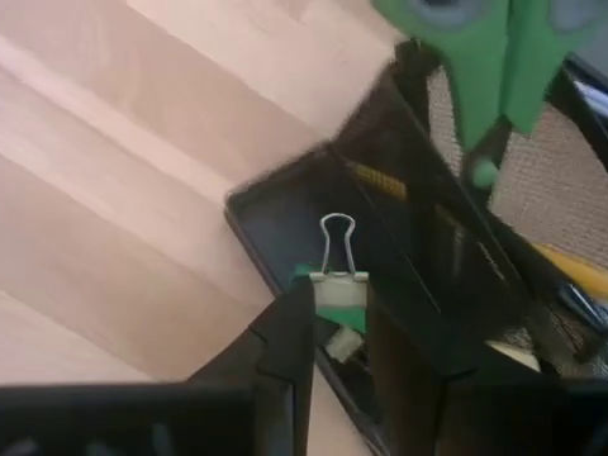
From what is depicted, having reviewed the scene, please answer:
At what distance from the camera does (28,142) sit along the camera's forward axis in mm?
186

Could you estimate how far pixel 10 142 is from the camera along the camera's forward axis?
18.5cm

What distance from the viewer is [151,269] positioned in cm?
18.9

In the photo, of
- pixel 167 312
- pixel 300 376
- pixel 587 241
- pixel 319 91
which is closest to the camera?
pixel 300 376

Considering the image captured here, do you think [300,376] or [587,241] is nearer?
[300,376]

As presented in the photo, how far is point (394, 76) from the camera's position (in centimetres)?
11.6

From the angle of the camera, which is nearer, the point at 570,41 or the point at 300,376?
the point at 300,376

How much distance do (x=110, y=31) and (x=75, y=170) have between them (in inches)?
2.80

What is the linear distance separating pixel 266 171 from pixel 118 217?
0.236ft

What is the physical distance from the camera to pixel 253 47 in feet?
0.693

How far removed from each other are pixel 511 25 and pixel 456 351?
0.090 m

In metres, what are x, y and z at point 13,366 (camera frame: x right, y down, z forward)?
(-0.122, 0.059, 0.174)

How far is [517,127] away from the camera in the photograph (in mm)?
129

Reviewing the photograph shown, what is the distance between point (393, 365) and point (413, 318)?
0.013m

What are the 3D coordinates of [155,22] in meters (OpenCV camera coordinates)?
(-0.074, -0.102, 0.204)

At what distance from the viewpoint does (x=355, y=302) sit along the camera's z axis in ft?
0.341

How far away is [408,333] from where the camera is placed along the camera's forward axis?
2.81 inches

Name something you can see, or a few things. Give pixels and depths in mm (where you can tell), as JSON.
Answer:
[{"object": "black mesh organizer", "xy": [280, 219]}, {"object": "small green binder clip", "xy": [341, 288], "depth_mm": 104}]
